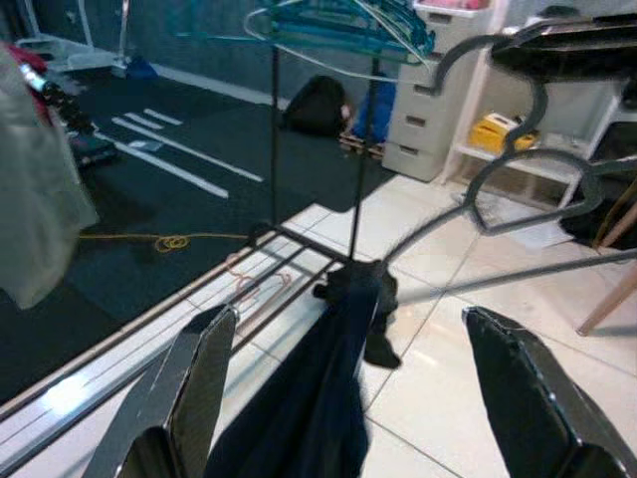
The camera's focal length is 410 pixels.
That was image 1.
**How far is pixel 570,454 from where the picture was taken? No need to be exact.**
7 cm

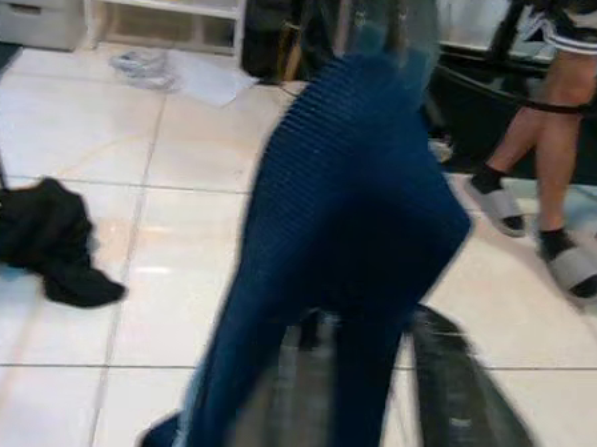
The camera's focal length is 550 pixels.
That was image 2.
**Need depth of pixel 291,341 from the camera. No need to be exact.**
9 cm

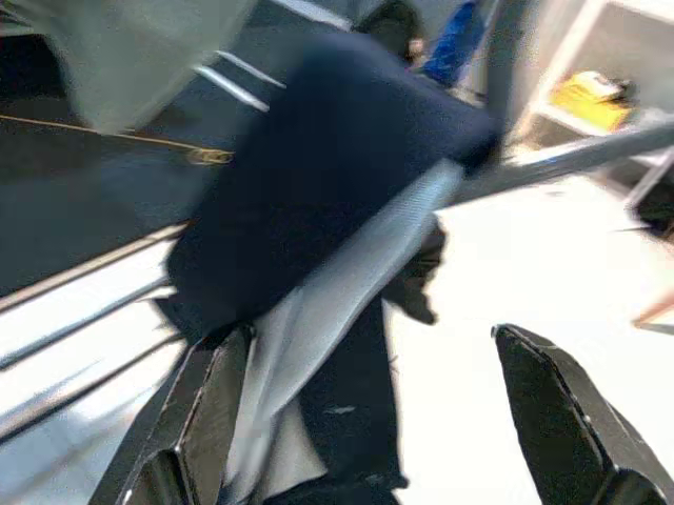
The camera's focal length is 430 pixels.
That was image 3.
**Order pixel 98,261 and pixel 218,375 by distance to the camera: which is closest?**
Pixel 218,375

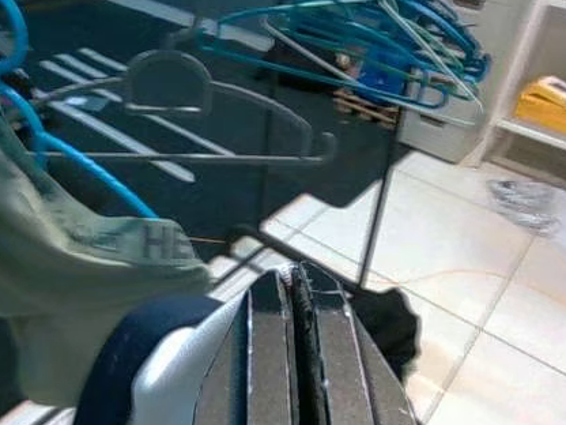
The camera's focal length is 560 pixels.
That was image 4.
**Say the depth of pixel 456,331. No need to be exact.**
141 cm

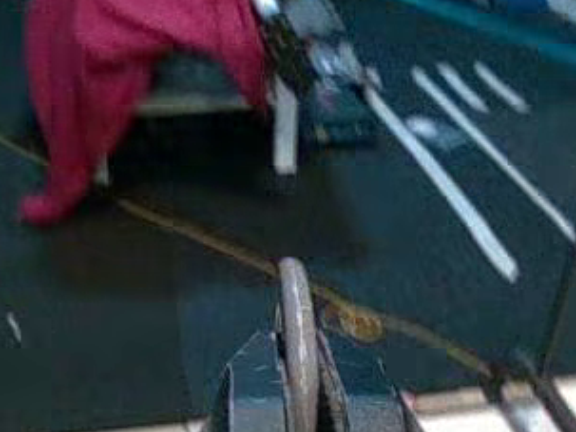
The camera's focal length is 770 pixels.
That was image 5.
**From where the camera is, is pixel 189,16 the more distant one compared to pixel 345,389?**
Yep

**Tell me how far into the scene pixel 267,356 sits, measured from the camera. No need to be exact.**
9 cm

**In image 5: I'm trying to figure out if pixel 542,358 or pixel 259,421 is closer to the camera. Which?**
Pixel 259,421

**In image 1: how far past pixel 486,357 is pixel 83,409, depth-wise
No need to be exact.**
75 cm

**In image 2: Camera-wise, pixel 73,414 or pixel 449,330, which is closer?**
Pixel 449,330

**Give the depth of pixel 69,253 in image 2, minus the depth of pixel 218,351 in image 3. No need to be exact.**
108 cm

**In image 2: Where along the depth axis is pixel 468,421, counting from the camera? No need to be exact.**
8 cm

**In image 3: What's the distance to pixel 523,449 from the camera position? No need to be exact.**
9 cm

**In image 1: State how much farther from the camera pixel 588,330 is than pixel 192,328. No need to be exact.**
115 cm

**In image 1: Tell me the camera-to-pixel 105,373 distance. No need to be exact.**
94 cm

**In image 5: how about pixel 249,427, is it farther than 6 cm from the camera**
Yep

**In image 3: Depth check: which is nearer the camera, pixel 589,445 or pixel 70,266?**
Pixel 589,445

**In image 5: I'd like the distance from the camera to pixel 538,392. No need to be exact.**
111 cm

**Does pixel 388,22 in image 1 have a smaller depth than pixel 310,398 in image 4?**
Nope

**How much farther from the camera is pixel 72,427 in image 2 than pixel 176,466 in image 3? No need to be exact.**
89 cm

